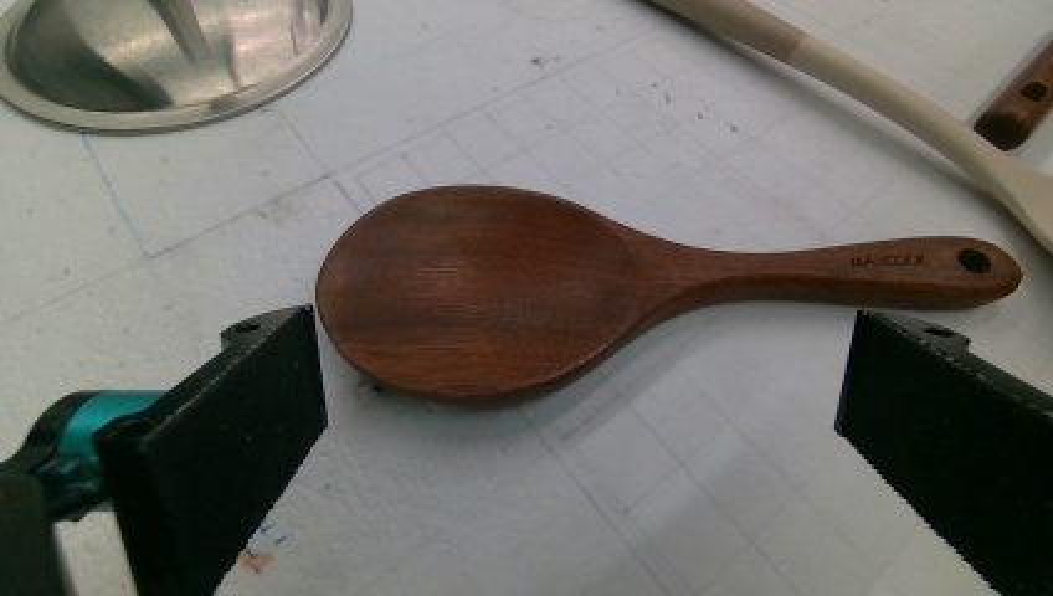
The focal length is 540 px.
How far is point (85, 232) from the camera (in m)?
0.175
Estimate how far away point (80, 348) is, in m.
0.152
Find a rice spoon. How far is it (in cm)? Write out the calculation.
Pixel: (597, 289)
Endpoints: (316, 293), (1009, 293)
Span in the image = 1009 - 316 = 693 px
Real span ≈ 20.9 cm
Distance = focal length · real span / span in the image = 540 · 20.9 / 693 = 16.3 cm
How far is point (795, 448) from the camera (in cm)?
14.7
